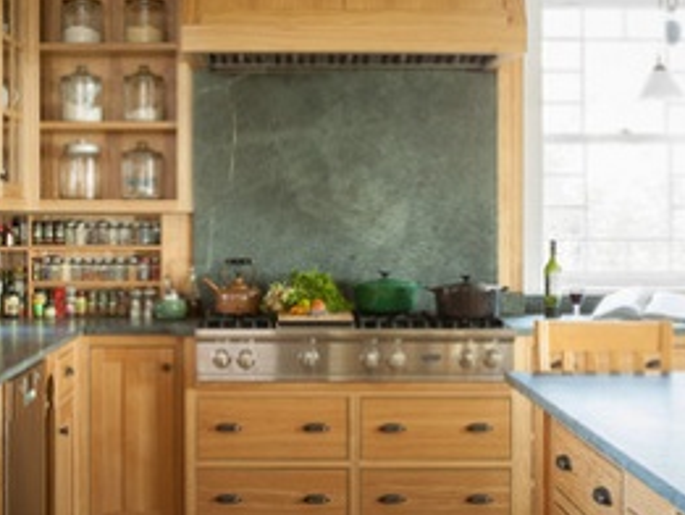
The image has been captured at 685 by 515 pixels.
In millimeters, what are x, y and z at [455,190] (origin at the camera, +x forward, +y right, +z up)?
(5044, 514, 307)

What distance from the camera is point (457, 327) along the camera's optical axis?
4520 mm

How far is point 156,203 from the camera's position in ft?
16.0

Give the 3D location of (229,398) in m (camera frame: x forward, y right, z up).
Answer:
(4.36, -0.45, -0.56)

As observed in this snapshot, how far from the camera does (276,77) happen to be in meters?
4.99

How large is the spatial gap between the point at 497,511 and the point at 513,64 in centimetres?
204

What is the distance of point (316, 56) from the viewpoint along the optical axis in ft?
15.6

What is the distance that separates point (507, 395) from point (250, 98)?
176 centimetres

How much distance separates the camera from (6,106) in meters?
4.37

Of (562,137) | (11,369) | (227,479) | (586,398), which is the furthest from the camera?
(562,137)

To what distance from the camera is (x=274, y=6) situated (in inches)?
181

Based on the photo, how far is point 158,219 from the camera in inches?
198

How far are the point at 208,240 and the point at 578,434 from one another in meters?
2.87

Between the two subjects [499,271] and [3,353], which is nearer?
[3,353]

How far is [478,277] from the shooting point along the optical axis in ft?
16.5

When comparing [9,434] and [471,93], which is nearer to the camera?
[9,434]

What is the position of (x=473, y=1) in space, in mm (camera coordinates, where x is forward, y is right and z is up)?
(4662, 553, 1085)

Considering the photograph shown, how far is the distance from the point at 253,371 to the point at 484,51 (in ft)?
5.42

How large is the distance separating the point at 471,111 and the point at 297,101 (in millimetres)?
797

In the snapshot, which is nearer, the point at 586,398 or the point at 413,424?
the point at 586,398

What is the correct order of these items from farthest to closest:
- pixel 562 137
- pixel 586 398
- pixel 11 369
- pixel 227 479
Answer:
1. pixel 562 137
2. pixel 227 479
3. pixel 11 369
4. pixel 586 398

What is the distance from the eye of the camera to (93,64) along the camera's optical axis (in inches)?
196

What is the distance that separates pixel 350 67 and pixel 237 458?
1.81 metres
